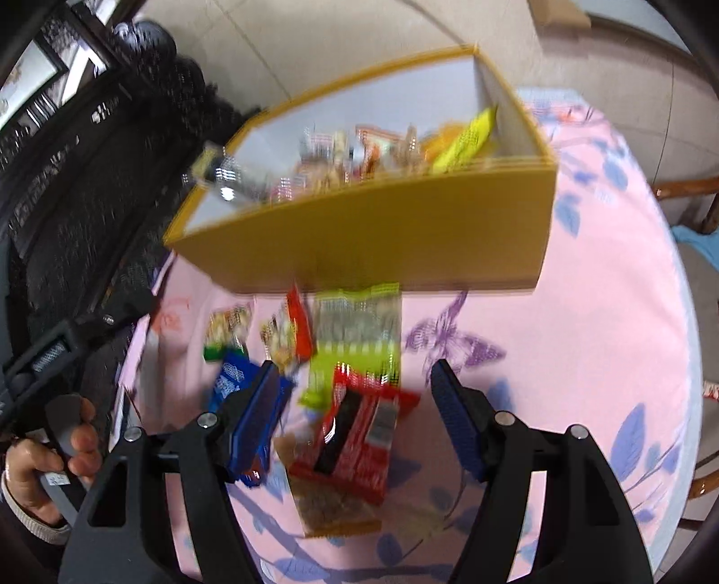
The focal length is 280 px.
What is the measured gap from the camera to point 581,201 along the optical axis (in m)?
0.187

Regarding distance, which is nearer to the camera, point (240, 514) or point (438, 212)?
point (438, 212)

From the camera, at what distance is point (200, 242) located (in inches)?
8.29

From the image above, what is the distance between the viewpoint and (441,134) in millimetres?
240

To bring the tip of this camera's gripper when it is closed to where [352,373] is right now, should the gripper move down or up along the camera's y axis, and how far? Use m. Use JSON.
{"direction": "down", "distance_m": 0.021}

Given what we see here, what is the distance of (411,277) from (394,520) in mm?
181

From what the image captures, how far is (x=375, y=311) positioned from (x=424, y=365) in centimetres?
5.7

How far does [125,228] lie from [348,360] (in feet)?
1.514

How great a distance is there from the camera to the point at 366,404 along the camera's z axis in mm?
169

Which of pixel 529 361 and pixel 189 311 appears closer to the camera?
pixel 529 361

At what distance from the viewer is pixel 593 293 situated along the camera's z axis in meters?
0.155

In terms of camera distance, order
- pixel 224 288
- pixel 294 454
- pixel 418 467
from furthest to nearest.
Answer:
pixel 224 288
pixel 294 454
pixel 418 467

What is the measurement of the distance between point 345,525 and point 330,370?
0.121 meters

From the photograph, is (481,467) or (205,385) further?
(205,385)

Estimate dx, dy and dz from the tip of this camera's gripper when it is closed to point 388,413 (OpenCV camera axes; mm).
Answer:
(19, 41, 37)

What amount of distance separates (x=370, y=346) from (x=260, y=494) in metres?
0.174

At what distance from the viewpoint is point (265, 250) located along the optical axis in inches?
8.01

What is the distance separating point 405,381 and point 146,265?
44.5 centimetres

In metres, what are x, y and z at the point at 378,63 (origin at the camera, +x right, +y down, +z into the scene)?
(0.036, -0.391, 0.347)

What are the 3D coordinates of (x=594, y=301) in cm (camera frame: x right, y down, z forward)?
(18.1, 0.5, 15.2)

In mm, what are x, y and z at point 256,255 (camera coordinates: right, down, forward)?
(-82, -31, 214)

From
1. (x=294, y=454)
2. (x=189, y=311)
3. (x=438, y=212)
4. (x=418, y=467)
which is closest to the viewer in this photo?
(x=438, y=212)

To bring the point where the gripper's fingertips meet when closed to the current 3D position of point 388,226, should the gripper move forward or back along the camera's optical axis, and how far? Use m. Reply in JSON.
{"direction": "forward", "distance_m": 0.021}

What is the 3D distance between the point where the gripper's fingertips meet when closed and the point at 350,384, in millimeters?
59

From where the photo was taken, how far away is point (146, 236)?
0.382 meters

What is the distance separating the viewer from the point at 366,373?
0.195m

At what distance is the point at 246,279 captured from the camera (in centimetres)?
26.6
